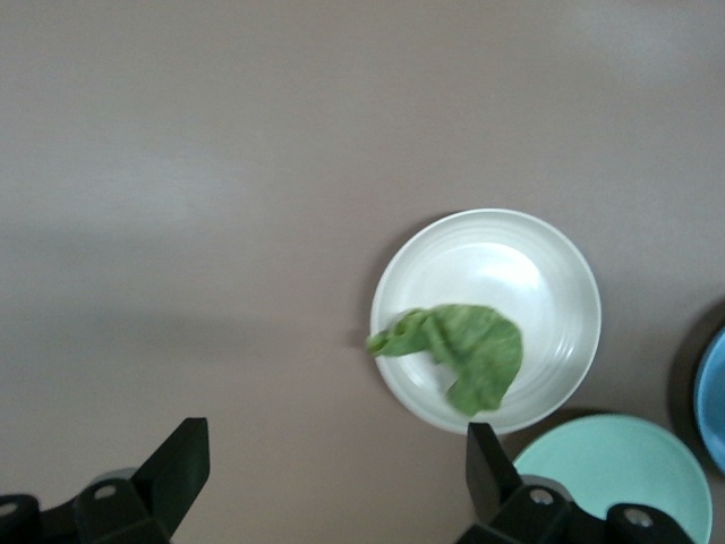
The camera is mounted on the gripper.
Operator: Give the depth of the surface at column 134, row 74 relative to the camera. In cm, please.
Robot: The depth is 37.9 centimeters.
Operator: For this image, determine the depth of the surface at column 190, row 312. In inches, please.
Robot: Roughly 15.7 inches from the viewpoint.
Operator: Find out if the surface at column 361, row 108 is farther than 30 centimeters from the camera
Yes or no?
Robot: Yes
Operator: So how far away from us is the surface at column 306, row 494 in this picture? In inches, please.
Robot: Estimated at 16.4 inches.
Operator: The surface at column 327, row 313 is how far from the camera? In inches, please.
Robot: About 15.8 inches.
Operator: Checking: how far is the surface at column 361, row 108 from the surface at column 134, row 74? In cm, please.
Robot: It comes to 20.0 centimeters.
